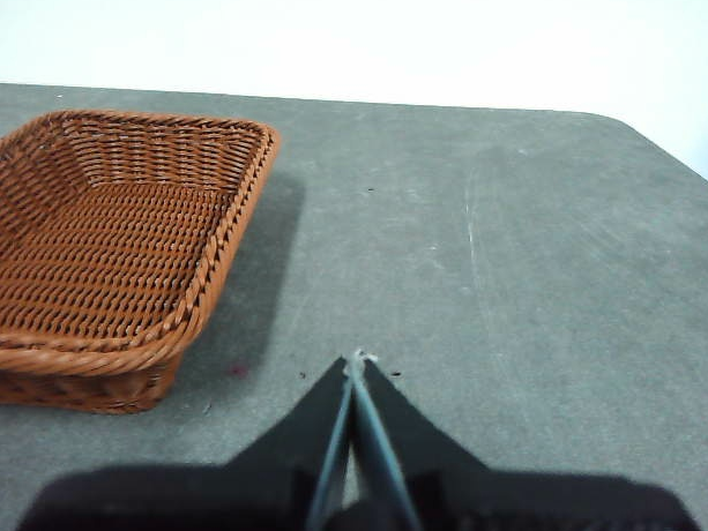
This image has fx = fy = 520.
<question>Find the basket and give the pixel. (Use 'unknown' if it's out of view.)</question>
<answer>column 217, row 257</answer>
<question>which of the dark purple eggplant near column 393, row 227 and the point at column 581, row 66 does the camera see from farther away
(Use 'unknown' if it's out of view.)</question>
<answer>unknown</answer>
